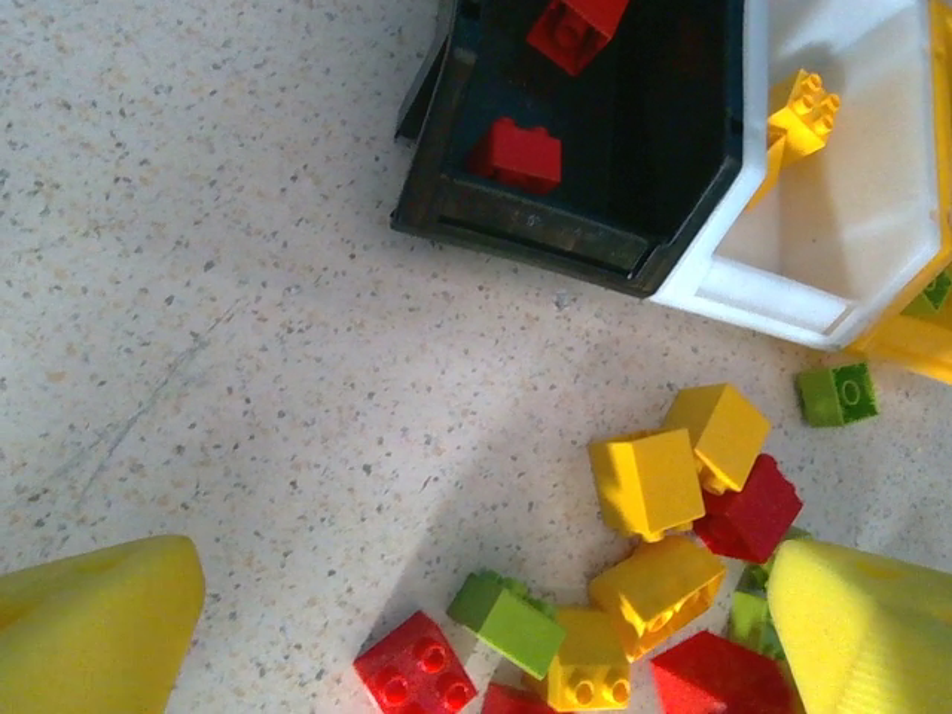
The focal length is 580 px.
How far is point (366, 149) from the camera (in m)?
0.246
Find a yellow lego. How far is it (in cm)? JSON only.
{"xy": [802, 116], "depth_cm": 29.8}
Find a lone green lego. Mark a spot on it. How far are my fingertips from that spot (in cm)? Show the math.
Where the fingertips would meet: pixel (483, 568), depth ~ 9.3 cm
Lone green lego: pixel (836, 393), depth ~ 30.7 cm
Ahead = object depth - fingertip depth = 30.7 - 9.3 = 21.4 cm
Right of the fingertips ~ 19.1 cm
Down from the fingertips ~ -1.4 cm
Total distance = sqrt(ahead**2 + right**2 + down**2) = sqrt(21.4**2 + 19.1**2 + (-1.4)**2) = 28.7 cm
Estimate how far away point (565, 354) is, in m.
0.269
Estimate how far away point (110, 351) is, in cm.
19.8
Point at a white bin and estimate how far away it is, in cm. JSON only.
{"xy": [774, 305], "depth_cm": 27.3}
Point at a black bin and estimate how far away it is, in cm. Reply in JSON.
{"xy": [521, 238], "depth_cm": 23.0}
